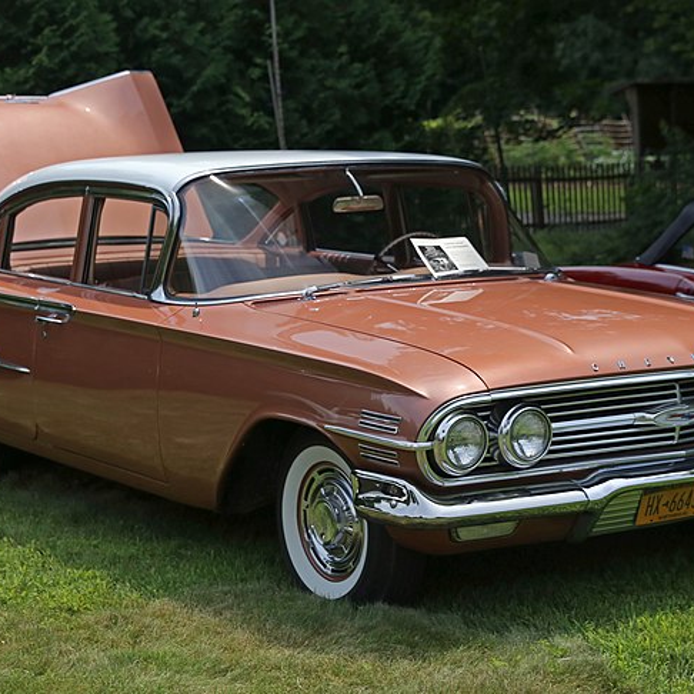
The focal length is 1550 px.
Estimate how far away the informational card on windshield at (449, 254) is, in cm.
648.0
